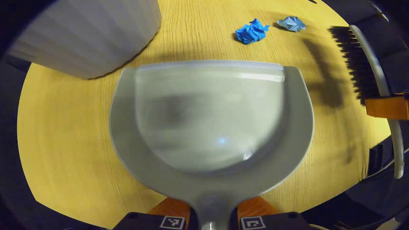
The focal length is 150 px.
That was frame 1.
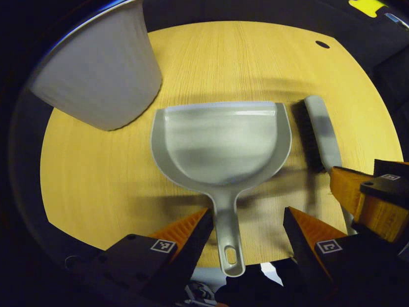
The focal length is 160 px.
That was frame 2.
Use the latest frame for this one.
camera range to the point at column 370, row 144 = 15.5 cm
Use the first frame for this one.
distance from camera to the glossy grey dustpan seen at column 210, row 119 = 15.6 cm
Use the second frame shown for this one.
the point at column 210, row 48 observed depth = 25.5 cm
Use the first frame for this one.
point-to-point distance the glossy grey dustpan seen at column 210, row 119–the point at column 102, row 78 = 17.7 cm
